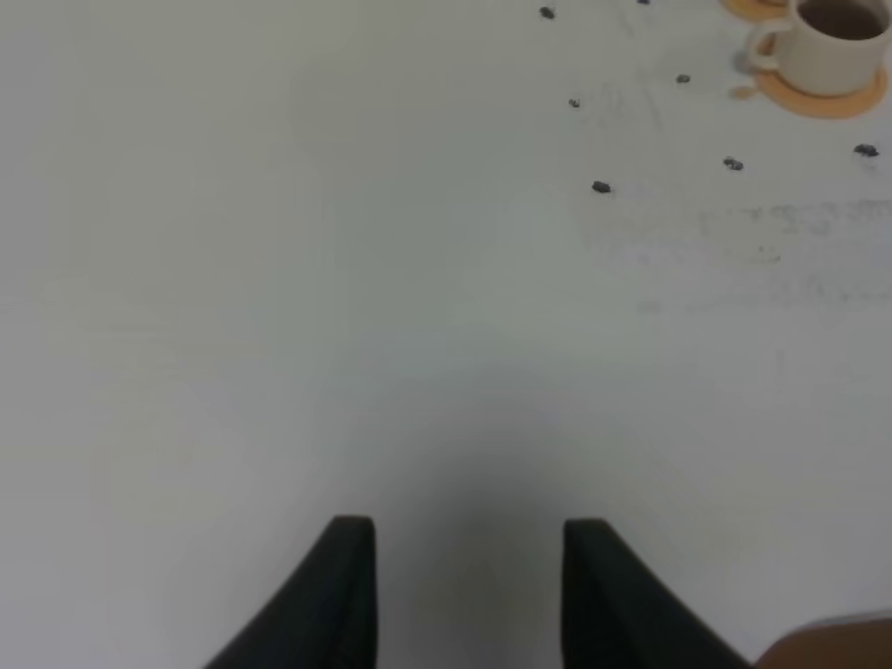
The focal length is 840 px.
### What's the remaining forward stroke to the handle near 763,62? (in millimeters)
375 mm

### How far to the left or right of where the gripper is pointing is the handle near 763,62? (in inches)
6.5 in right

